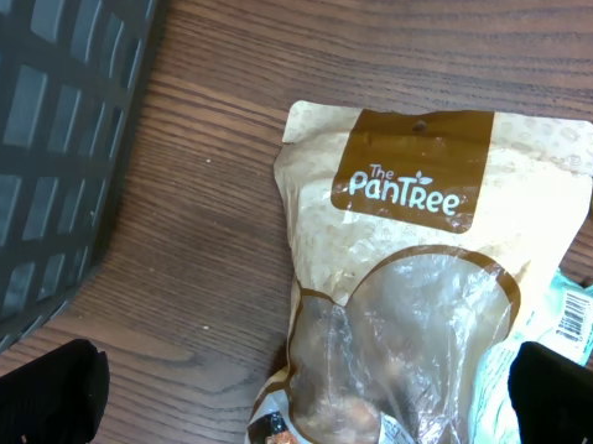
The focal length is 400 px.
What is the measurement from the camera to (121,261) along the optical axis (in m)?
0.258

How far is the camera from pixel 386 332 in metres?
0.189

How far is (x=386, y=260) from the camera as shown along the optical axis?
198 millimetres

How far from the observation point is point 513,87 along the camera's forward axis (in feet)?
0.766

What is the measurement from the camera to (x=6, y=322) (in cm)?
15.5

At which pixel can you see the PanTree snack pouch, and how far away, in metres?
(417, 246), 0.196 metres

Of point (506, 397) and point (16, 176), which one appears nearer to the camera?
point (16, 176)

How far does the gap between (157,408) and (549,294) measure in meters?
0.247

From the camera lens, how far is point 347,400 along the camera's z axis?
199 millimetres

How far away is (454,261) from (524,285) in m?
0.031

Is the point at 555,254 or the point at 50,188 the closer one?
the point at 50,188

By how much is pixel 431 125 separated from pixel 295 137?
7.8cm

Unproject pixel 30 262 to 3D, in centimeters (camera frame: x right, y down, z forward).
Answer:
(-10.6, 1.6, 15.9)

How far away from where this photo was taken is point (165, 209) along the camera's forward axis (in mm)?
253

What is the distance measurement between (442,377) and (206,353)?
0.146m

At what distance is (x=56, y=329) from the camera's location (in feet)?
0.866

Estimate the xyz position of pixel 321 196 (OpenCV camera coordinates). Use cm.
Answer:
(1.3, -1.4, 21.1)
